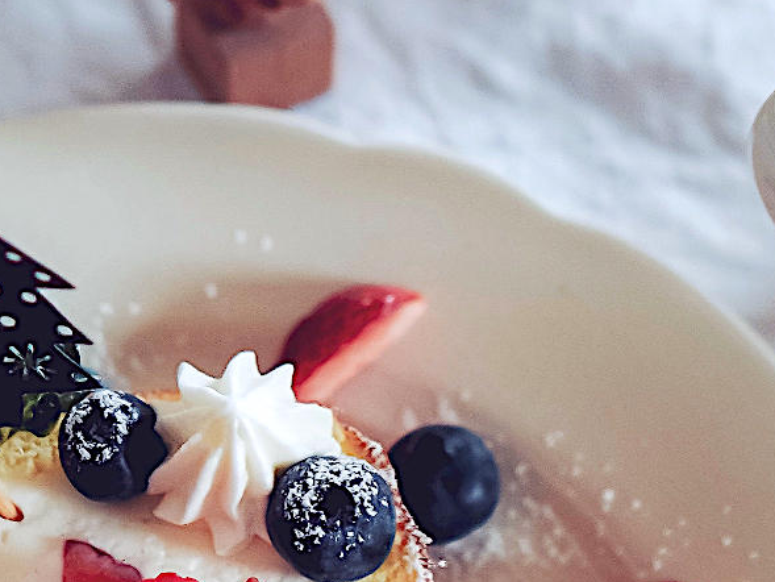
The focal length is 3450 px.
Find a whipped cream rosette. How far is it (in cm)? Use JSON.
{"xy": [234, 445], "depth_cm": 44.6}
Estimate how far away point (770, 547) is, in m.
0.459
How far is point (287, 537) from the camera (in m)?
0.444
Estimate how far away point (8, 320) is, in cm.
45.0
